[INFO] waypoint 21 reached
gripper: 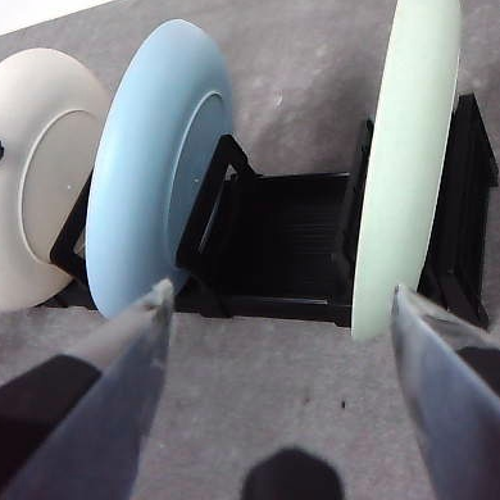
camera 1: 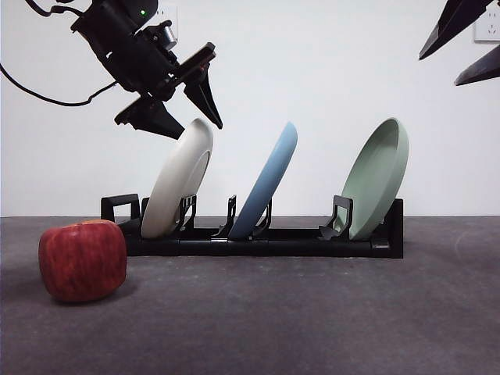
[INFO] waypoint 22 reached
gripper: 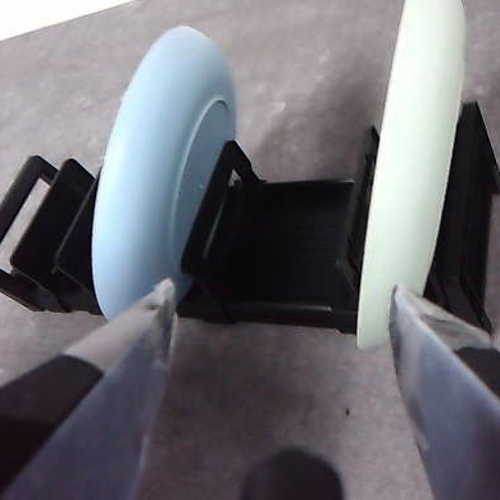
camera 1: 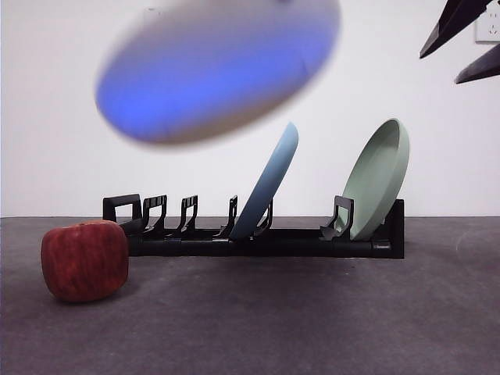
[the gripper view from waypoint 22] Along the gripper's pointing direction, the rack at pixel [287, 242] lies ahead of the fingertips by 276mm.
